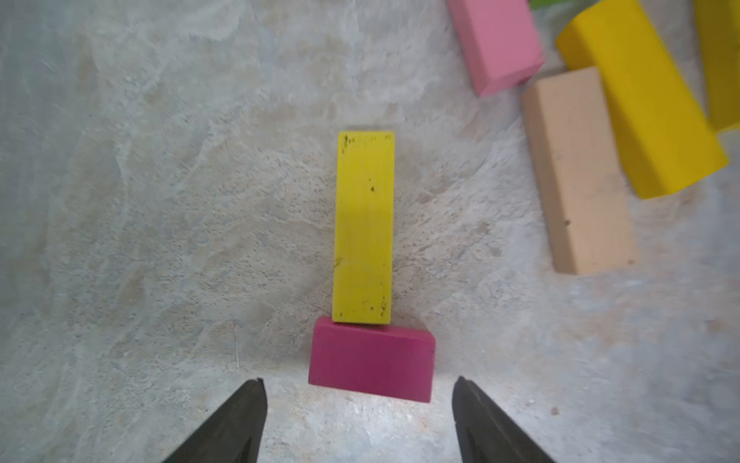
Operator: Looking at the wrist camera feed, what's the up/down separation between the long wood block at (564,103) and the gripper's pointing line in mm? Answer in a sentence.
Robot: The vertical component of the long wood block at (564,103)'s offset from the gripper axis, in the wrist image, is 88 millimetres up.
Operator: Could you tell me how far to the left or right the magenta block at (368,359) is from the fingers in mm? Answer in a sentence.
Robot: Compared with the fingertips, the magenta block at (368,359) sits off to the side by 4 millimetres to the right.
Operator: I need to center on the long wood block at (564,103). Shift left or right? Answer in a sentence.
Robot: Relative to the gripper, the long wood block at (564,103) is on the right.
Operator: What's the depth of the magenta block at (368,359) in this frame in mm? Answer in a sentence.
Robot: Judging by eye, the magenta block at (368,359) is 116 millimetres from the camera.
